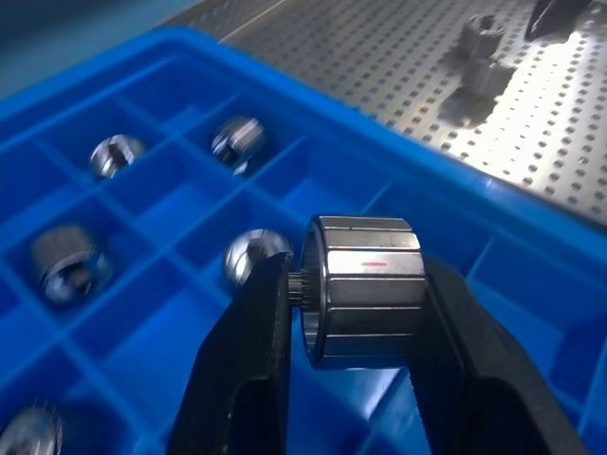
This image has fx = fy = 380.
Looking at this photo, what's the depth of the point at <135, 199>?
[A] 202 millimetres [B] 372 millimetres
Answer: [A]
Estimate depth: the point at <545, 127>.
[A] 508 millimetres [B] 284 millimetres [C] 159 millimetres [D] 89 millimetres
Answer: [B]
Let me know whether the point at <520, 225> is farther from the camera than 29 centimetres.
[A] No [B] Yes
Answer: [A]
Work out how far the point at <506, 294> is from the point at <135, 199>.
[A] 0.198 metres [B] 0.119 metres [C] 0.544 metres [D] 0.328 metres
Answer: [A]
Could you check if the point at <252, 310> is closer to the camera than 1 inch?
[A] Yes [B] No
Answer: [B]
